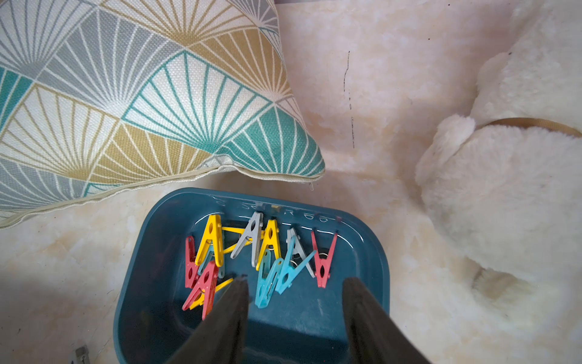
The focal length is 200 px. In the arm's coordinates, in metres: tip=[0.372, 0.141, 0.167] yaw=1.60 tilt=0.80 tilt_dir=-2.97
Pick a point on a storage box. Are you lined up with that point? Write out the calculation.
Storage box: at (138, 252)
Where the gripper would land if lowered vertically: (312, 271)
Error right in the image ≈ -0.175 m
Error up in the image ≈ 0.018 m
Image right, in the arm's axes = (cos(yaw), sin(yaw)) = (cos(1.60), sin(1.60)) = (-0.029, 1.000)
Image up, in the arm's axes = (-sin(yaw), cos(yaw)) = (-1.000, -0.029)
Move = error right * image right + error up * image up = -0.175 * (-0.029, 1.000) + 0.018 * (-1.000, -0.029) = (-0.013, -0.176) m
New position = tip + move = (0.372, 0.141) + (-0.013, -0.176) = (0.359, -0.035) m
Distance to move = sqrt((-0.013)^2 + (-0.176)^2) = 0.176 m
Lined up (within 0.02 m)? 0.176 >= 0.02, so no
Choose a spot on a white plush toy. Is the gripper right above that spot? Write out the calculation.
White plush toy: at (504, 189)
Where the gripper would land if lowered vertically: (312, 271)
Error right in the image ≈ 0.143 m
Error up in the image ≈ 0.059 m
Image right, in the arm's axes = (cos(yaw), sin(yaw)) = (cos(1.60), sin(1.60)) = (-0.029, 1.000)
Image up, in the arm's axes = (-sin(yaw), cos(yaw)) = (-1.000, -0.029)
Move = error right * image right + error up * image up = 0.143 * (-0.029, 1.000) + 0.059 * (-1.000, -0.029) = (-0.063, 0.141) m
New position = tip + move = (0.372, 0.141) + (-0.063, 0.141) = (0.309, 0.282) m
Distance to move = sqrt((-0.063)^2 + 0.141^2) = 0.154 m
Lined up (within 0.02 m)? 0.154 >= 0.02, so no
